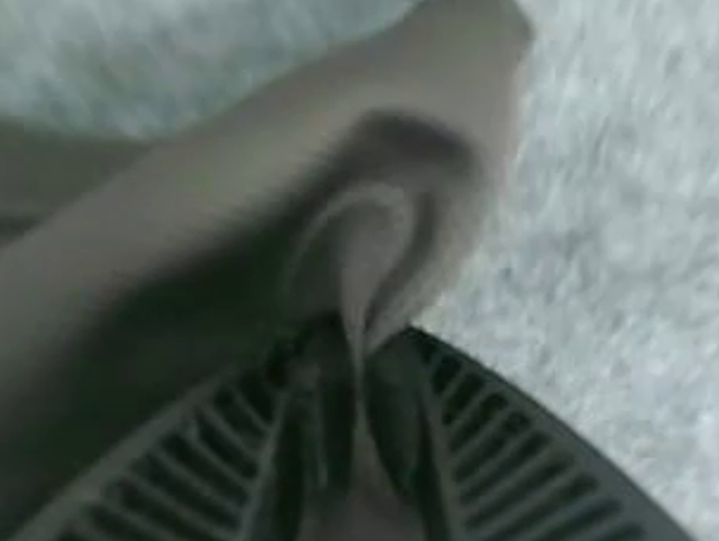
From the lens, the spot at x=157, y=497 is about 10.0 centimeters away.
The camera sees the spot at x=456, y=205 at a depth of 13.7 centimeters.
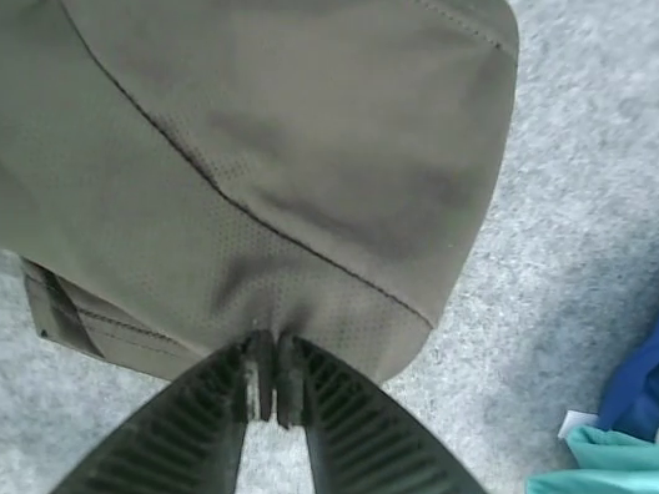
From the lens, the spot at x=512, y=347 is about 22.8 centimeters away.
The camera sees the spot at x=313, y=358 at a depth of 12.0 centimeters.
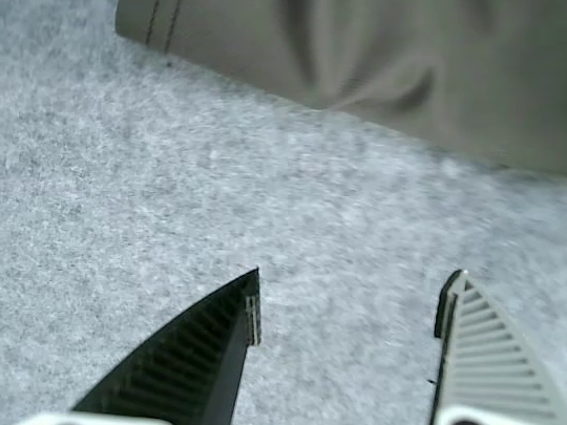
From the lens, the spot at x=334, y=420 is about 24.2 centimeters away.
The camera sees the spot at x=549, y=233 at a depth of 19.7 centimeters.
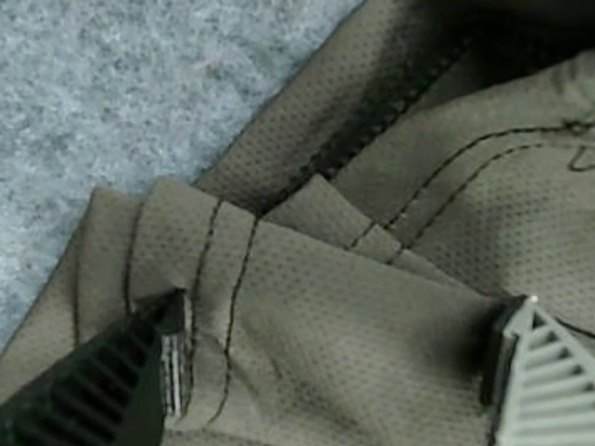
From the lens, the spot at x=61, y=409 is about 9.6 centimeters away.
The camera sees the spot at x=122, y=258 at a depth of 12.4 centimeters.
